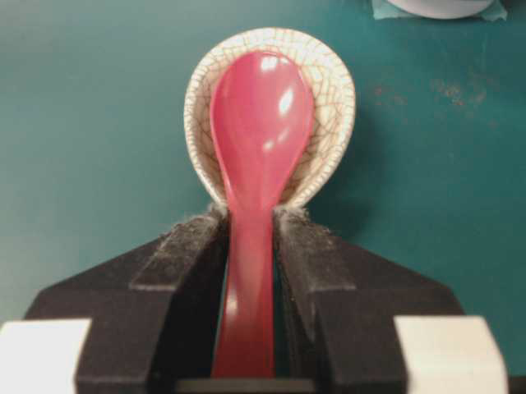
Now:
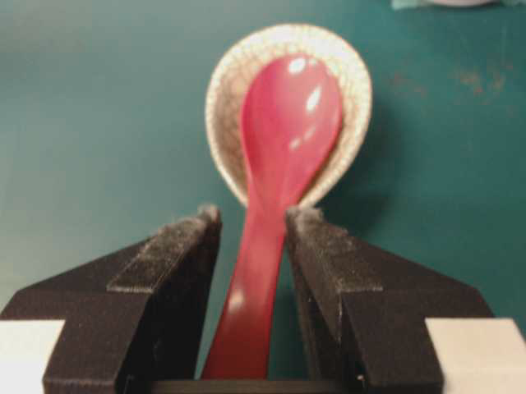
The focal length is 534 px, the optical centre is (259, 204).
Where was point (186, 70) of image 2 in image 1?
[163, 71]
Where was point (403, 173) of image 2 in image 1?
[384, 183]
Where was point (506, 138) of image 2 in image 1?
[487, 150]
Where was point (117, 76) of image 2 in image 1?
[91, 75]
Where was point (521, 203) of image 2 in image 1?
[502, 215]
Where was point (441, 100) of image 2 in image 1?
[423, 111]
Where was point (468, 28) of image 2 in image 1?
[449, 41]
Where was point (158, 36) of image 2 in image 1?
[135, 36]
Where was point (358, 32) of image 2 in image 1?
[340, 40]
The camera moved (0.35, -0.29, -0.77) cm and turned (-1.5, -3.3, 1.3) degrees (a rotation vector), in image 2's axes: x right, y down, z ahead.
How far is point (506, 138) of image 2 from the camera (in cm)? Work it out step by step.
In image 1: (487, 150)
Lens distortion: small
With the camera's turn undone = (487, 150) rotated by (1.5, 3.3, -1.3) degrees = (524, 129)
Disparity in x = 524 - 506 = 18 px
Pixels from centre = 524 - 259 = 265 px
Depth = (focal length * move right - pixels from centre * move ahead) / disparity = (534 * 0.35 - 265 * (-0.77)) / 18 = (186.9 - (-204.05)) / 18 = 390.95 / 18 = 21.7 cm
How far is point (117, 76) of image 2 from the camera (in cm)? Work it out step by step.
In image 1: (91, 75)
Lens distortion: small
With the camera's turn undone = (91, 75) rotated by (1.5, 3.3, -1.3) degrees = (120, 66)
Disparity in y = 66 - 76 = -10 px
Pixels from centre = 66 - 204 = -138 px
Depth = (focal length * move down - pixels from centre * move ahead) / disparity = (534 * (-0.29) - (-138) * (-0.77)) / (-10) = (-154.86 - 106.26) / (-10) = -261.12 / (-10) = 26.1 cm
